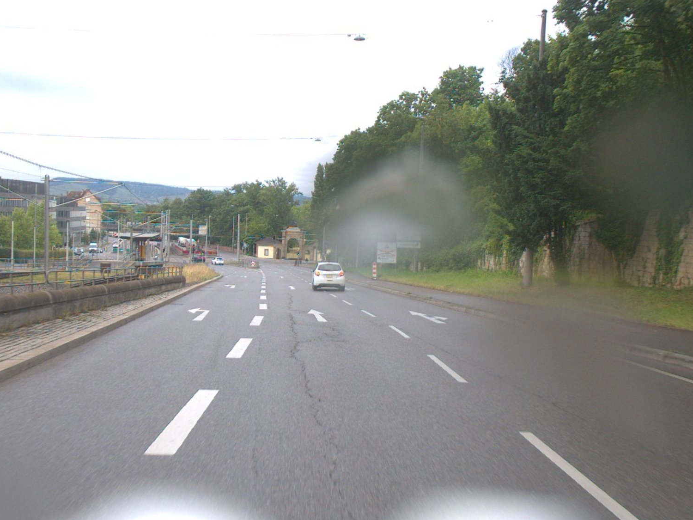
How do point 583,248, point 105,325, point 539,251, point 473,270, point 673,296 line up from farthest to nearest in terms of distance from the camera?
point 473,270 > point 539,251 > point 583,248 > point 673,296 > point 105,325

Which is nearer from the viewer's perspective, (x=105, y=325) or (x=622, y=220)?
(x=105, y=325)

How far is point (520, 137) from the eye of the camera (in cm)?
2781

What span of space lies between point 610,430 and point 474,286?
87.7 ft

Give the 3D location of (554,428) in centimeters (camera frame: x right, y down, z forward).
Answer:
(196, 152, 712)

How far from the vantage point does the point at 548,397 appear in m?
8.72

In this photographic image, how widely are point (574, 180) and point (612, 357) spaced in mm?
15337

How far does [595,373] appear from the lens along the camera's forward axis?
34.7 feet

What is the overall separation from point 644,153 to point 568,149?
664 cm

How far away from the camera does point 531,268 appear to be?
110ft

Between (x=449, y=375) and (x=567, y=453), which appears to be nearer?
(x=567, y=453)

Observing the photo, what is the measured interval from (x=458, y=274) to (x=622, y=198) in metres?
18.0

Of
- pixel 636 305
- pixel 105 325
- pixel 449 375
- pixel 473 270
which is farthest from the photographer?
pixel 473 270

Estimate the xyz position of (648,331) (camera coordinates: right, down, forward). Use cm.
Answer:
(613, 139, 1535)

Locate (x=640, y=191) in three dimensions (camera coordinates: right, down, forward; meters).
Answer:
(12.19, -2.71, 31.40)

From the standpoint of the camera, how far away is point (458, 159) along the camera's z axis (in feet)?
229

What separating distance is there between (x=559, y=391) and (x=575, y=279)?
75.7ft

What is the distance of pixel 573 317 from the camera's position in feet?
61.6

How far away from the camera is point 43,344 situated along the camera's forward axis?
11.6 m

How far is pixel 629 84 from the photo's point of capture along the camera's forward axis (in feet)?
85.7

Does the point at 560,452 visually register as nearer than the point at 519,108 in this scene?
Yes

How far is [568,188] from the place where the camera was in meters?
26.9

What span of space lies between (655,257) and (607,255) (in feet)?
12.2
